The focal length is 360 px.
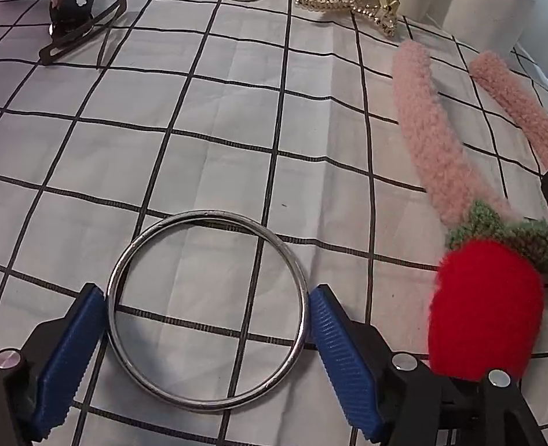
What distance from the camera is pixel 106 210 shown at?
0.418 feet

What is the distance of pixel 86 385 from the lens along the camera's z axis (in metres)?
0.100

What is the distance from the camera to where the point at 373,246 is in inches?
5.64

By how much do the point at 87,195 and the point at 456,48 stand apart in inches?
11.06

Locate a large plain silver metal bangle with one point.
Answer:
(207, 312)

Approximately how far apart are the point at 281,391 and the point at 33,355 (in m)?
0.080

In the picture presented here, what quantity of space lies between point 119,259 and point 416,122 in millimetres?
142

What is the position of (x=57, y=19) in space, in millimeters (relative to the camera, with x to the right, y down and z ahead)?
(-123, -121, 155)

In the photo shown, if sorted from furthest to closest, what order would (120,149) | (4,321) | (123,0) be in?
(123,0)
(120,149)
(4,321)

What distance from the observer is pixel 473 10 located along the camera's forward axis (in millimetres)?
210

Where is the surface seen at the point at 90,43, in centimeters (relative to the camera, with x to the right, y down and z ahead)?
(-10.3, -10.4, 16.6)

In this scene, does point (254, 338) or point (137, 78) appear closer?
point (254, 338)

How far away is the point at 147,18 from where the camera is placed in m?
0.183

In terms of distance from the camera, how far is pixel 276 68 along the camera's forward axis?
0.584ft

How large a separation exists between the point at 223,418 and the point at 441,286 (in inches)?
3.28

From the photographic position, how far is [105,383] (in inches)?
4.00

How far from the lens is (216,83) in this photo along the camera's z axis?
16.5 cm

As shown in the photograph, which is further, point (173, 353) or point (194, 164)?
point (194, 164)
